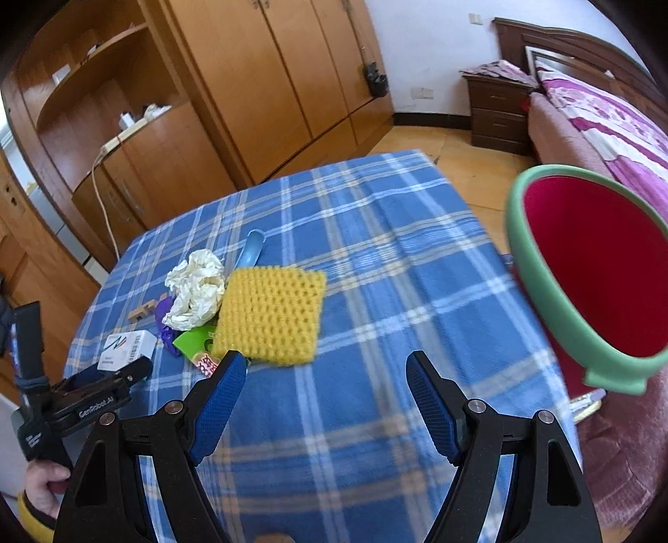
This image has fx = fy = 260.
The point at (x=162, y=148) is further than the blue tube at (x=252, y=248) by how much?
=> Roughly 34.0 centimetres.
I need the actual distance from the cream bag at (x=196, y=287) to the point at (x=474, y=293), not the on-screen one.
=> Roughly 20.9 centimetres.
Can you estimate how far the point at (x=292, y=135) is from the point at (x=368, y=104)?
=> Roughly 81.0 centimetres.
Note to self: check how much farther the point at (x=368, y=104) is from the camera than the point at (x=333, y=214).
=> Roughly 108.5 centimetres.
